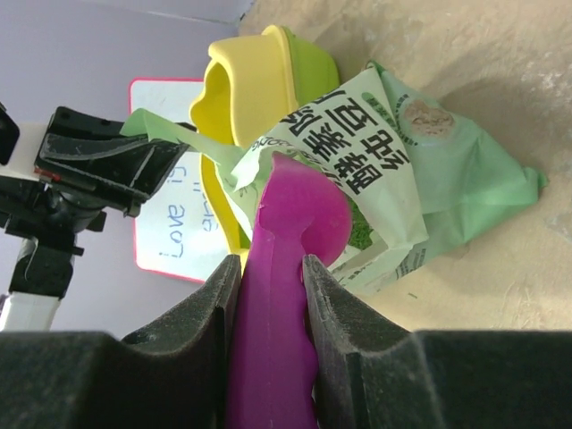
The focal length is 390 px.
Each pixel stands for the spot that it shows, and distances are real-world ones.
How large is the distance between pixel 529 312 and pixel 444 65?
0.219 metres

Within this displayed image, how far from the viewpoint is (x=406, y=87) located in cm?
30.7

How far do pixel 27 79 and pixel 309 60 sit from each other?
2.257 ft

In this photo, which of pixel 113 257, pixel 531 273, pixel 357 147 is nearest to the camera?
pixel 357 147

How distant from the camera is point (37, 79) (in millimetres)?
829

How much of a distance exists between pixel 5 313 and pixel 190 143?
311 mm

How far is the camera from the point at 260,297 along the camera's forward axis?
0.114 m

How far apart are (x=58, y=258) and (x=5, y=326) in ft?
0.371

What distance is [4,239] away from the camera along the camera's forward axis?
0.813m

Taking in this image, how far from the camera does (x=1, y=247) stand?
0.808 m

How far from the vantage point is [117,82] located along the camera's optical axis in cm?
89.5

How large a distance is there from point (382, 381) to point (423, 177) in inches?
10.04

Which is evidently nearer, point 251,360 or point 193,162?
point 251,360

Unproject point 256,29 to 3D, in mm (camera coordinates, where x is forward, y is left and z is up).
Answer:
(825, 64, 391)

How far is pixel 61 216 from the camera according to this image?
39.1 cm

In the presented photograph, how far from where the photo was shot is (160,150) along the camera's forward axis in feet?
1.117

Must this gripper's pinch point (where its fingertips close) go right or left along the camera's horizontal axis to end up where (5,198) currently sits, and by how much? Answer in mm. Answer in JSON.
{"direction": "left", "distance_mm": 265}

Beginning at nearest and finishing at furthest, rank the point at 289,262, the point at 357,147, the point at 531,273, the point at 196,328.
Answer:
the point at 196,328
the point at 289,262
the point at 357,147
the point at 531,273

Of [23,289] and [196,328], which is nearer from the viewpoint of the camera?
[196,328]

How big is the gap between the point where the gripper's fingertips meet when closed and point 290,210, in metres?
0.033

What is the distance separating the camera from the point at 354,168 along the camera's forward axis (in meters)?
0.222

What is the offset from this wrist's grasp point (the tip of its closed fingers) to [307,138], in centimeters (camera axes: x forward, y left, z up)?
(8.0, -1.8, 6.2)

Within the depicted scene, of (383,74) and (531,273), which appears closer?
(531,273)

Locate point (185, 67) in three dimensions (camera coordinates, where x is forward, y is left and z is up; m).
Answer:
(0.958, 0.249, 0.364)

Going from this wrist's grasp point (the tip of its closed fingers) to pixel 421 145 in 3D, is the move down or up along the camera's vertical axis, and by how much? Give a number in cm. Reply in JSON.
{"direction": "up", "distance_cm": 6.8}

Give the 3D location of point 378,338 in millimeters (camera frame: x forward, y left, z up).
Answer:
(72, -17, -23)

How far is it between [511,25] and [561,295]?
198 mm
